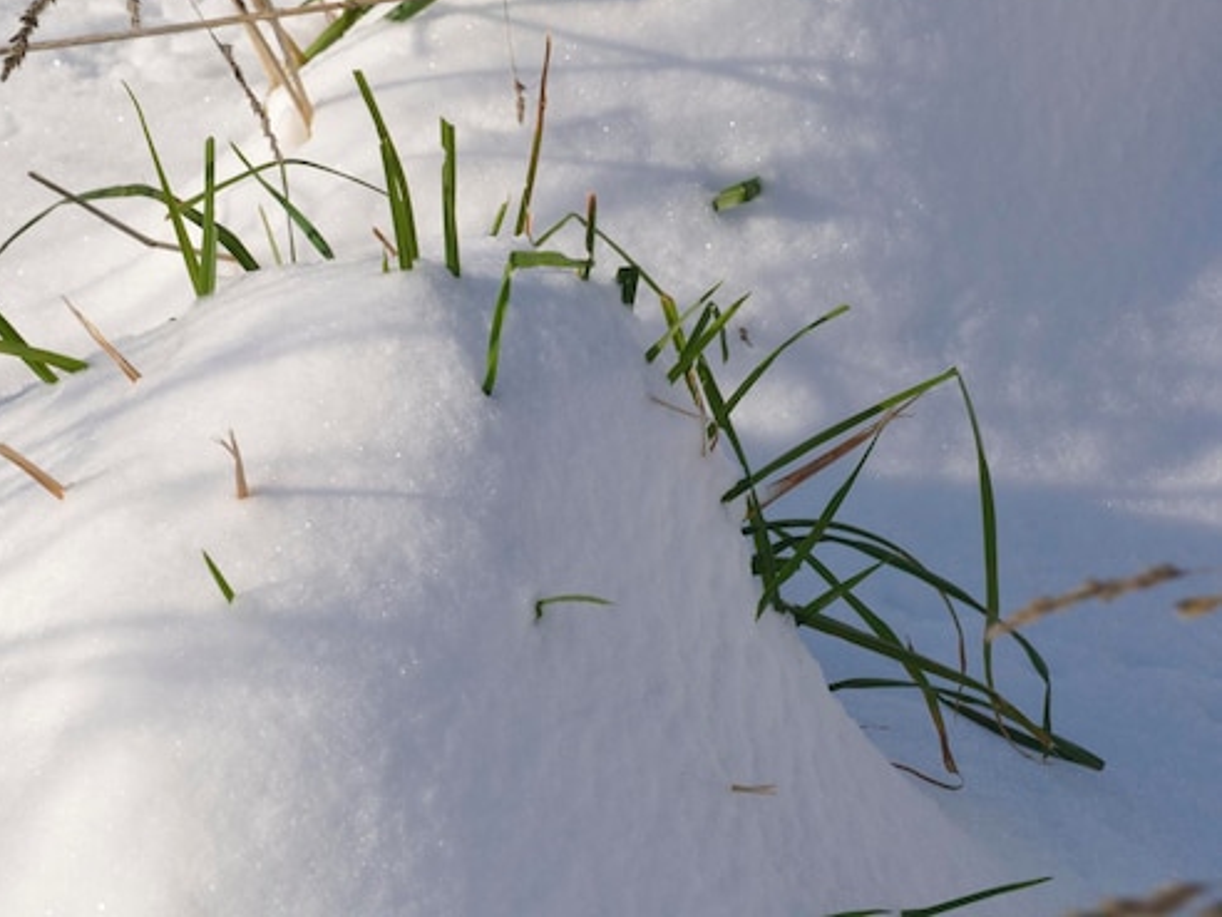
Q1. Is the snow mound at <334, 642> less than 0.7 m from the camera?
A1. No.

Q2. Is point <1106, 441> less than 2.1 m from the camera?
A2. Yes.

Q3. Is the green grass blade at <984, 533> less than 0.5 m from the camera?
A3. No.

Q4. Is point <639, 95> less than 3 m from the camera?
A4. Yes.

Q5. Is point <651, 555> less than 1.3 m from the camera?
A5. Yes.

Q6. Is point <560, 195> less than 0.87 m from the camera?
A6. No.

